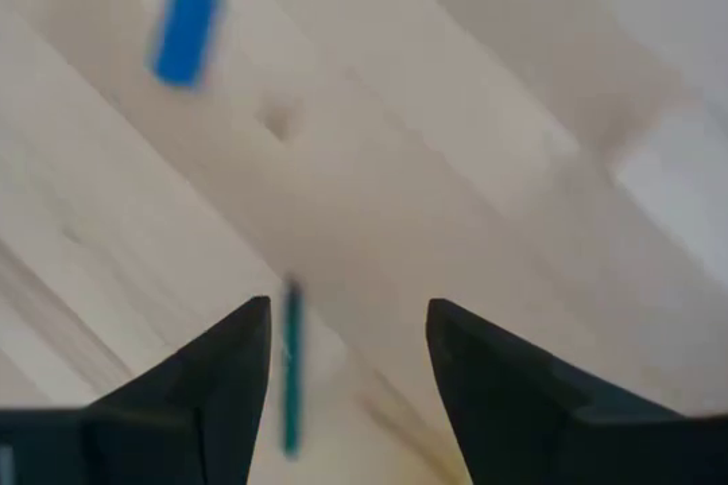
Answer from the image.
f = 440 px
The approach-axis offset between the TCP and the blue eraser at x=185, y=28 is 14 centimetres.
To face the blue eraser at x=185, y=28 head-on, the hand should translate 7 centimetres left and 8 centimetres up.
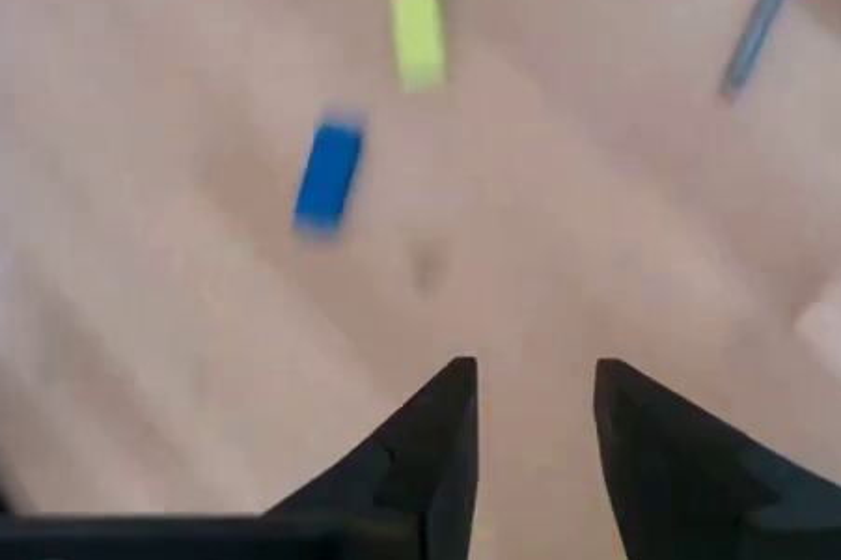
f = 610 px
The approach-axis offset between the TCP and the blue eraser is 18 centimetres.
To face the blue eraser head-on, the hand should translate 8 centimetres left and 1 centimetre up.
